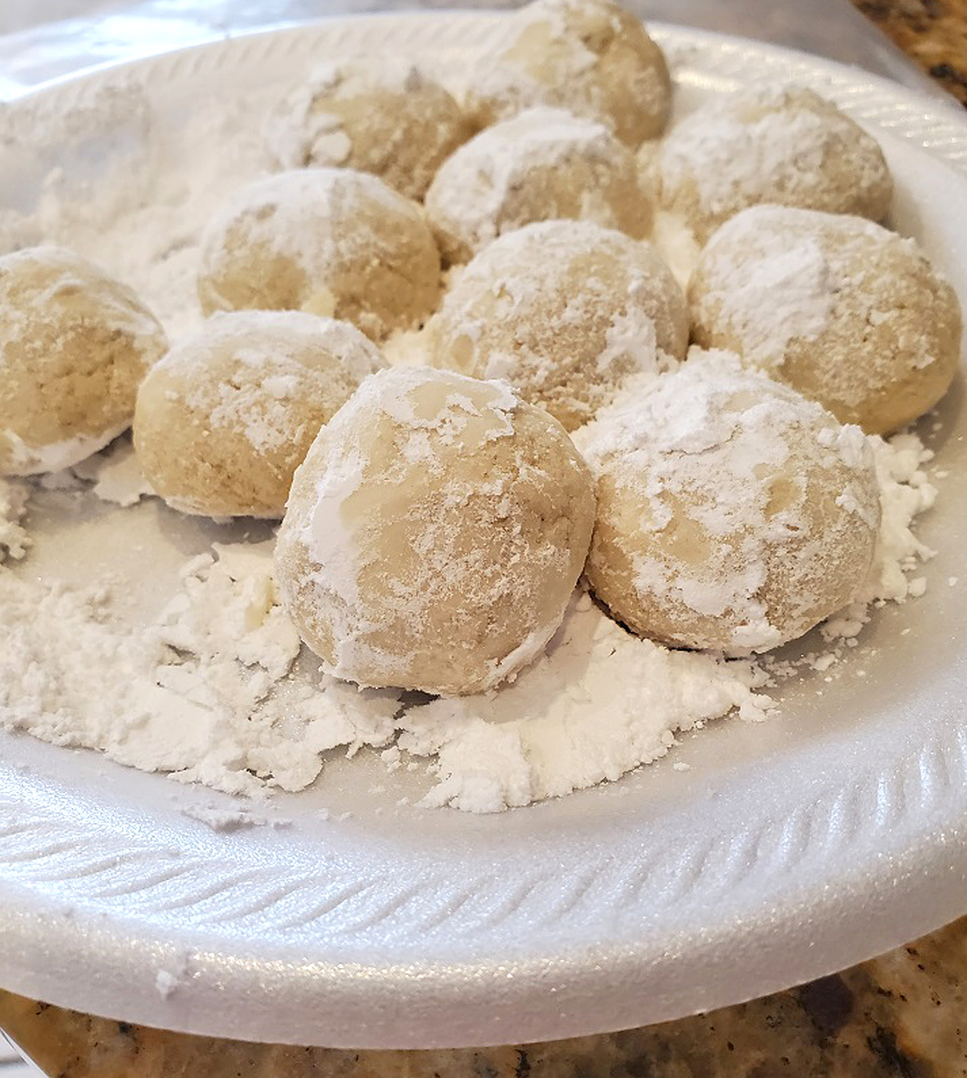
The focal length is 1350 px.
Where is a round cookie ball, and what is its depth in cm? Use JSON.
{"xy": [433, 533], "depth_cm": 14.8}
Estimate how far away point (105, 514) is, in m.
0.19
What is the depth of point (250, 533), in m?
0.18
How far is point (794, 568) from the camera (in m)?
0.15
